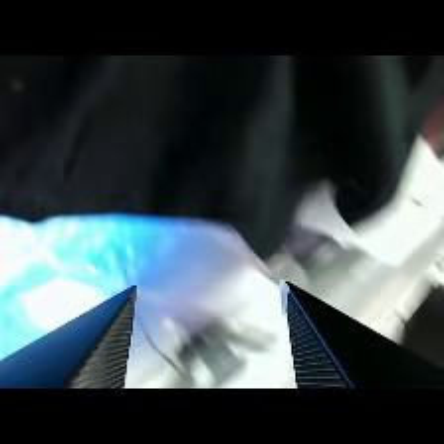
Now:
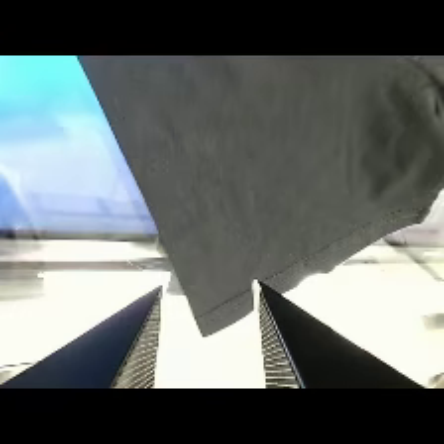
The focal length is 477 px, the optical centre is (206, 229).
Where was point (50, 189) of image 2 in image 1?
out of view
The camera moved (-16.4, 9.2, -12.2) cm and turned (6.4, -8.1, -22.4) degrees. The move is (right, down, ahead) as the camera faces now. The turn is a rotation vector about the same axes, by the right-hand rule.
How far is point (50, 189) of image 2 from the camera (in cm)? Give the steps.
Same point in image 1: out of view, so can't triangulate
Depth ≈ 21.7 cm
